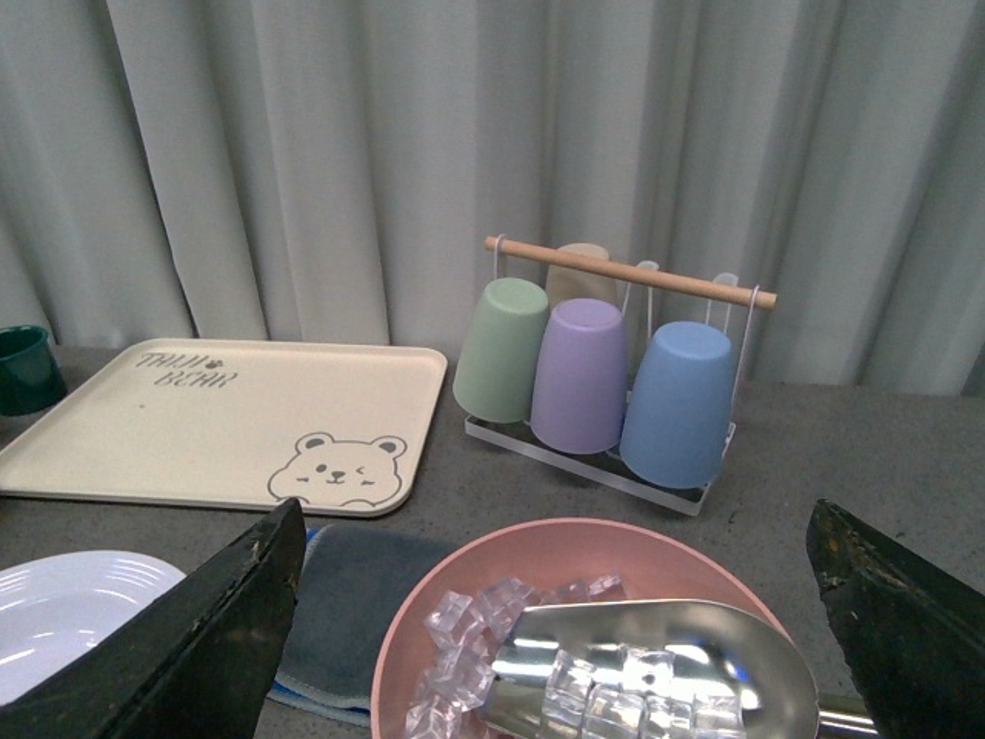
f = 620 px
(1) By how much, and which way, is the scoop at pixel <730, 653> off to the side of the gripper, in metres? Positive means right.
Solution: 0.102
(2) By how much, and which way, is the pink bowl at pixel <551, 553> off to the side of the gripper, in metres? Count right as positive.
Solution: 0.026
(3) Where along the depth axis is the pink bowl at pixel <551, 553>, counting from the camera, in metres?
Solution: 0.363
(4) How far is the scoop at pixel <730, 653> displaced vertically from the end effector's aim, in the end effector frame, in metres? Count up as positive.
Solution: -0.183
